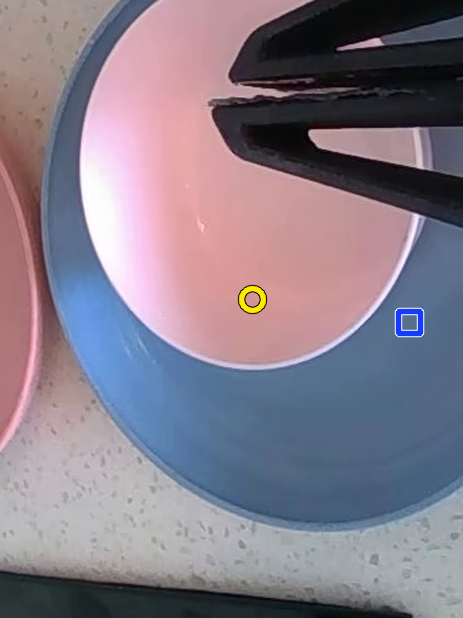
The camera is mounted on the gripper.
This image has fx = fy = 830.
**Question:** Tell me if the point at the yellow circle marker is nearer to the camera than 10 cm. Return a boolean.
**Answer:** False

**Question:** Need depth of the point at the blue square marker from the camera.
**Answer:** The photo places the point at the blue square marker at a depth of 27.0 cm.

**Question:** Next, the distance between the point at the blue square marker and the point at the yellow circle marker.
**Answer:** The estimated distance from the point at the yellow circle marker to the point at the blue square marker is 5.3 cm.

